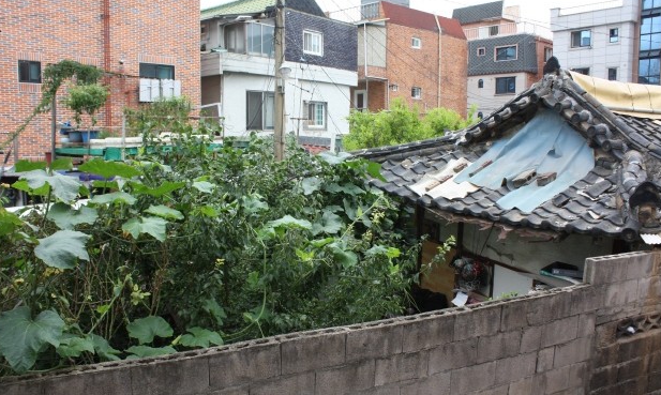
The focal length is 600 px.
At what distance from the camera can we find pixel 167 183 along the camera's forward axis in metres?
4.38

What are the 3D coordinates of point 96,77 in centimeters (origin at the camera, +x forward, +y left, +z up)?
(1979, 770, 395)

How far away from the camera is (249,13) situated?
27.0 m

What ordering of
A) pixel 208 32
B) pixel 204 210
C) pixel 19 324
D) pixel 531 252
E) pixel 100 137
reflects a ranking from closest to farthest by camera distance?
pixel 19 324, pixel 204 210, pixel 531 252, pixel 100 137, pixel 208 32

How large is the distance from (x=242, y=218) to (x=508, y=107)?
17.9ft

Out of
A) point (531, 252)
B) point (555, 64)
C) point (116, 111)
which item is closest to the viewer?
point (531, 252)

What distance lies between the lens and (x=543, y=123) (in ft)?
27.4

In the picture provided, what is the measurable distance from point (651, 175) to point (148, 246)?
5507 millimetres

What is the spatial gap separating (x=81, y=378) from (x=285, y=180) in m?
3.97

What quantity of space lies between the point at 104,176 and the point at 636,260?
15.2 ft

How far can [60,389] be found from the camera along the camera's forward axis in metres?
3.20

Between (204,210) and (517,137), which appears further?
(517,137)

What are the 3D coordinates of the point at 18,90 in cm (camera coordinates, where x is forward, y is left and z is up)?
(1987, 1032, 354)

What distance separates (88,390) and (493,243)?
576 cm

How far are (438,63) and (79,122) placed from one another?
2493cm

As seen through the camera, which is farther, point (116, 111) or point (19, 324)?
point (116, 111)

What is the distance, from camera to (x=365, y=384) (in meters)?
4.17

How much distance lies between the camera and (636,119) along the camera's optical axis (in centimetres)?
923

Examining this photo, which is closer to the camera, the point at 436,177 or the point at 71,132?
the point at 436,177

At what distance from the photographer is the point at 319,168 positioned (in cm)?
763

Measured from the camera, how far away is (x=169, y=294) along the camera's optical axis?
456 centimetres

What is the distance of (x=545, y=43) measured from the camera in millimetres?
43139

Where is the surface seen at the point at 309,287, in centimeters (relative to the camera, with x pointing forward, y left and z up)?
(509, 18, -76)
